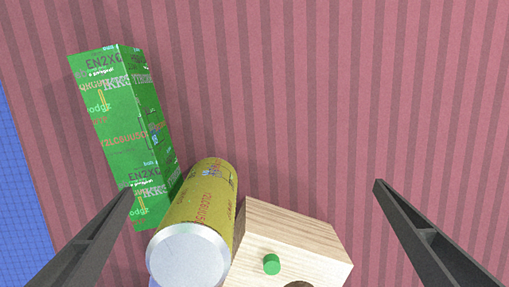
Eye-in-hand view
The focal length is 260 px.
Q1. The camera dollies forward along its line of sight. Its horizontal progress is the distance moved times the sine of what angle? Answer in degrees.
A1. 15

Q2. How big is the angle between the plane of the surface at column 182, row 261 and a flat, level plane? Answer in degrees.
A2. 0

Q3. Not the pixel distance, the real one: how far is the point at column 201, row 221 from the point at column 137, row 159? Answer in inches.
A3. 3.9

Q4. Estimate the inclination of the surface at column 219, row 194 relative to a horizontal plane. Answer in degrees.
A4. 90

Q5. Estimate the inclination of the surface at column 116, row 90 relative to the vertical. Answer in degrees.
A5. 90

